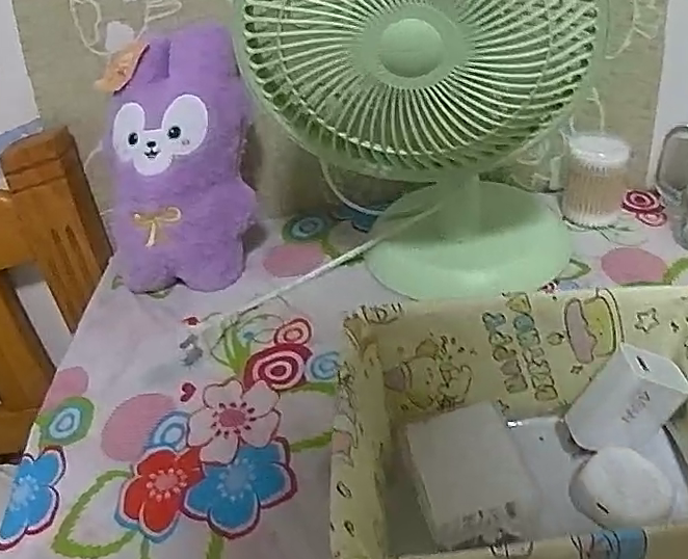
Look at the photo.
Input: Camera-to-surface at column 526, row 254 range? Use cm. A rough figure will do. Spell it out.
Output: Forty-nine centimetres.
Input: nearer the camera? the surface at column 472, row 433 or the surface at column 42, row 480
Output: The surface at column 472, row 433.
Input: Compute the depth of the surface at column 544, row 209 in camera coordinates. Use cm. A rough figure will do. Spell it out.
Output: Fifty-four centimetres.
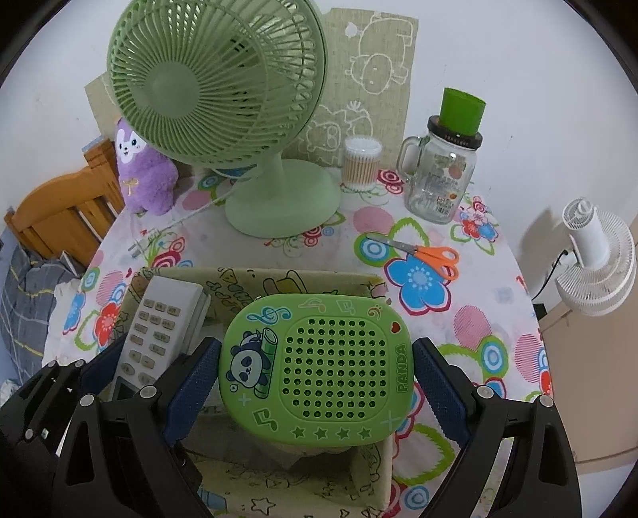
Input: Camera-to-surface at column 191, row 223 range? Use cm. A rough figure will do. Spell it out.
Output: Thirty-three centimetres.
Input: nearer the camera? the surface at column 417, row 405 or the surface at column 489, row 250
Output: The surface at column 417, row 405.
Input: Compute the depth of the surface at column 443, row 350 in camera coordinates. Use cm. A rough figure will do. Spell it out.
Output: Twenty-two centimetres.
